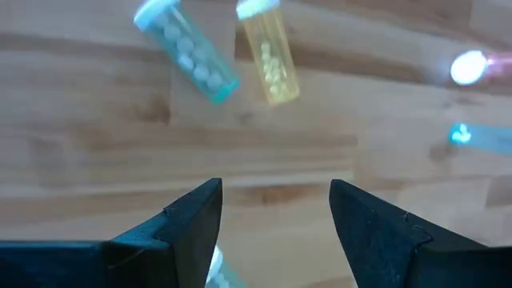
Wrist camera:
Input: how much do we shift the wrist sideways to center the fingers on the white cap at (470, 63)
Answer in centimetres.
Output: 18.2 cm to the right
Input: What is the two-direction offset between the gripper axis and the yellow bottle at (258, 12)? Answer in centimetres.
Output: 1.0 cm to the left; 7.9 cm up
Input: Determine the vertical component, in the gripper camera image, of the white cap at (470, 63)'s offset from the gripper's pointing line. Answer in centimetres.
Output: 4.6 cm up
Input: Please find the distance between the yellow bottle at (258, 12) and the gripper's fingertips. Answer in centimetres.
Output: approximately 11.9 cm
